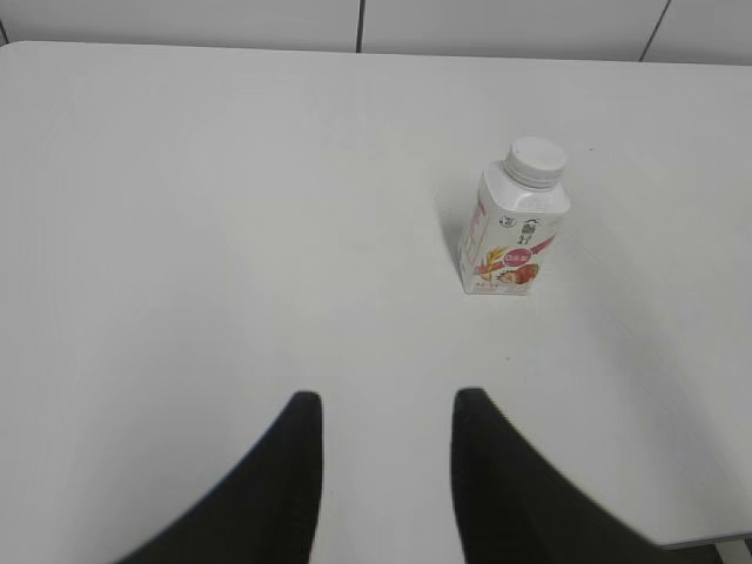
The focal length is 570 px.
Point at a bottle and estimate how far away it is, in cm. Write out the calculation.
Location: (514, 230)
Opposite edges: (491, 293), (543, 138)
Apparent span = √((543 - 491)² + (293 - 138)²) = 163 px
True span ≈ 10.6 cm
Depth = focal length × true span / apparent span = 570 × 10.6 / 163 = 37.1 cm
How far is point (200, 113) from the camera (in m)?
0.50
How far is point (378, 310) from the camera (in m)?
0.37
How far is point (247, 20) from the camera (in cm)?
58.7
